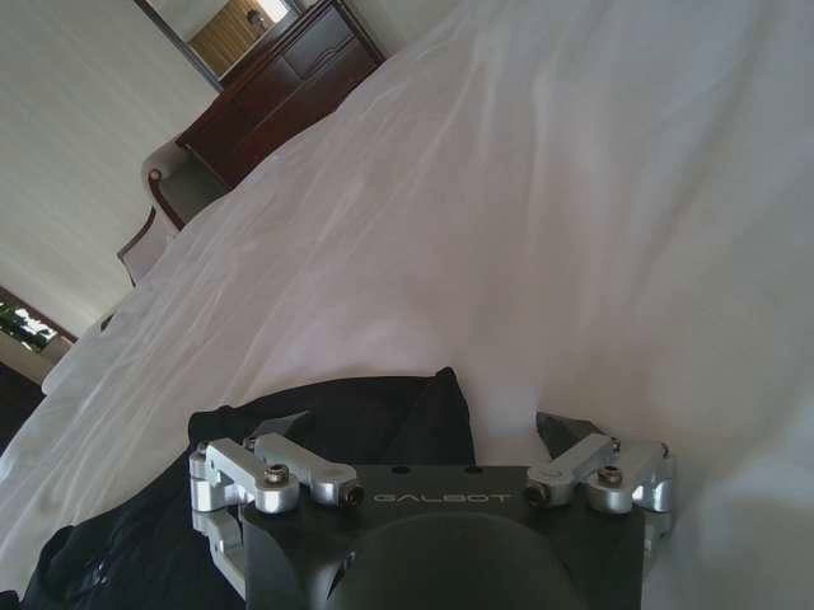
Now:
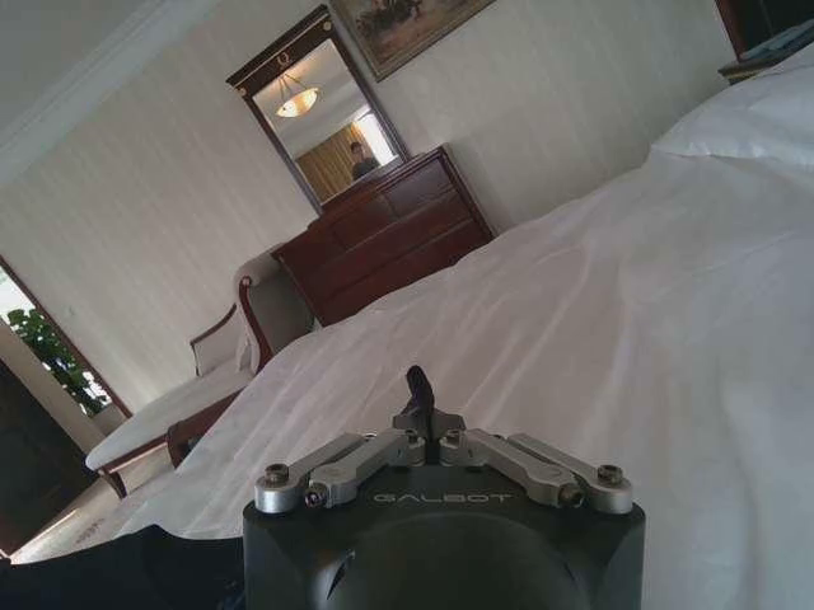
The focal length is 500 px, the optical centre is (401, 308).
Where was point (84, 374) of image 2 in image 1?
[17, 312]
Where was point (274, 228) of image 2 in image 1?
[174, 115]
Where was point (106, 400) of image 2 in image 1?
[49, 334]
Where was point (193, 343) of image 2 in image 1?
[122, 255]
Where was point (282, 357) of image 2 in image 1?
[192, 225]
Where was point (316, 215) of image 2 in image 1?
[216, 93]
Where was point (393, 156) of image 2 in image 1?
[286, 12]
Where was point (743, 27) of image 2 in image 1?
out of view
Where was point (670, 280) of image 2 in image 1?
[510, 22]
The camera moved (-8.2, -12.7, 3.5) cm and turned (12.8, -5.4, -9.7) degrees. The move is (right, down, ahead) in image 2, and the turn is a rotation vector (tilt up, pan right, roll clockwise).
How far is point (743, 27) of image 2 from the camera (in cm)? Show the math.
Same point in image 1: out of view, so can't triangulate
Depth ~ 253.8 cm
